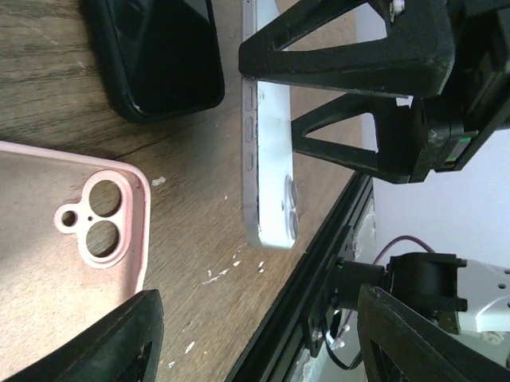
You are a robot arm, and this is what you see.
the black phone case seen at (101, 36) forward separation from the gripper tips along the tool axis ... 7 cm
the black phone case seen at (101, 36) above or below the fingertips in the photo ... Above
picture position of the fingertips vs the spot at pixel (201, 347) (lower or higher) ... Higher
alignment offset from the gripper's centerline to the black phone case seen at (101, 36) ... Left: 6 cm; up: 8 cm
